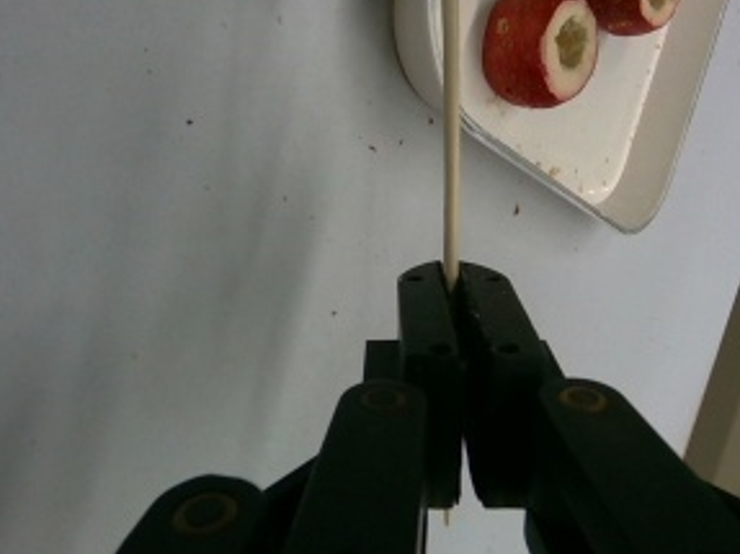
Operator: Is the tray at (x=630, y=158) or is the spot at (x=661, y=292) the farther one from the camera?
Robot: the spot at (x=661, y=292)
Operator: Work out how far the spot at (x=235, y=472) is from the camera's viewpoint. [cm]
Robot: 13.0 centimeters
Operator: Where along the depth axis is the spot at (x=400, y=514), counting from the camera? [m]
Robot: 0.052 meters
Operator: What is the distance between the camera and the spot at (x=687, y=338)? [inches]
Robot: 13.0 inches
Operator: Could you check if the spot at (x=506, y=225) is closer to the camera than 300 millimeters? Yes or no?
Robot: yes
